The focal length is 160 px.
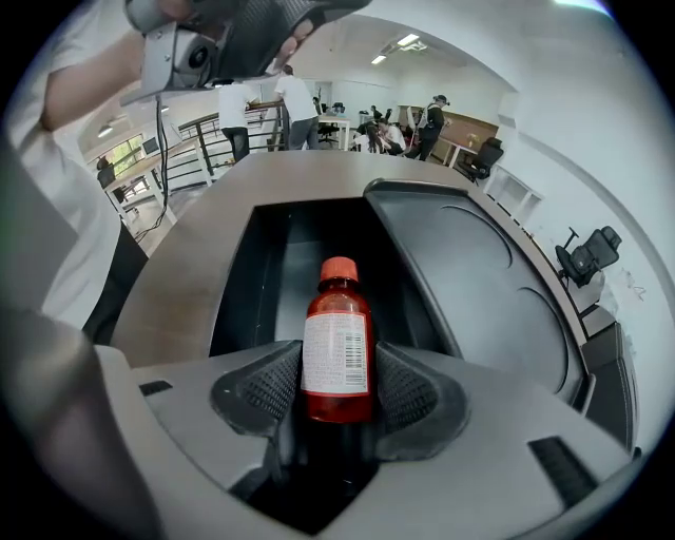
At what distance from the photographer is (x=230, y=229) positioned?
0.842 feet

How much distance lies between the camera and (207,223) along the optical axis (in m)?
0.269

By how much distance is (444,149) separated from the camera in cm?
354.3

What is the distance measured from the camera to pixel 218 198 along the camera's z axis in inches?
12.86
